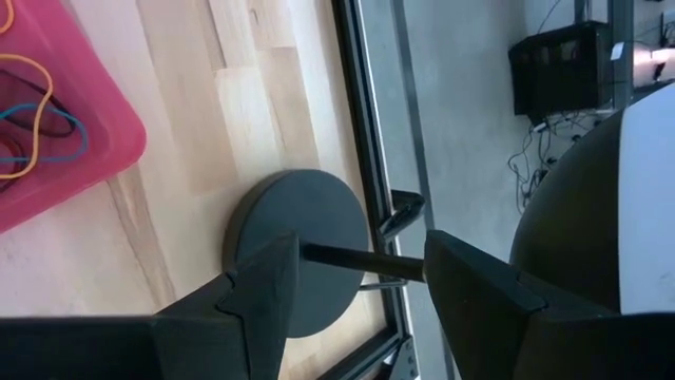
- fingertip-to-pink bin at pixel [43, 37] distance: 251 millimetres
